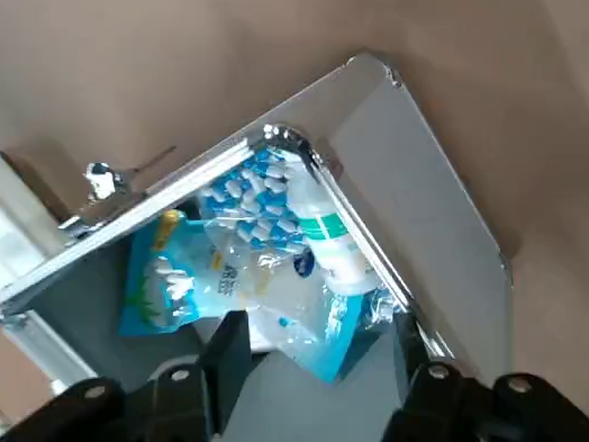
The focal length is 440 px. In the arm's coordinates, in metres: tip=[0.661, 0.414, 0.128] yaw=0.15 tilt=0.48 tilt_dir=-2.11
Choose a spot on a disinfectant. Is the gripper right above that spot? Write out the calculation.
Disinfectant: at (331, 240)
Spot straight below the gripper: (400, 173)
Error right in the picture ≈ -0.023 m
Error up in the picture ≈ -0.015 m
Picture right, in the arm's axes = (cos(yaw), sin(yaw)) = (cos(0.15), sin(0.15)) = (0.989, 0.149)
Picture up, in the arm's axes = (-sin(yaw), cos(yaw)) = (-0.149, 0.989)
Move = error right × picture right + error up × picture up = -0.023 × (0.989, 0.149) + (-0.015) × (-0.149, 0.989) = (-0.021, -0.018) m
Goal = tip + move = (0.661, 0.414) + (-0.021, -0.018) = (0.640, 0.396) m
Distance to move = √((-0.021)² + (-0.018)²) = 0.028 m
Lined up (within 0.02 m)? 0.028 ≥ 0.02, so no
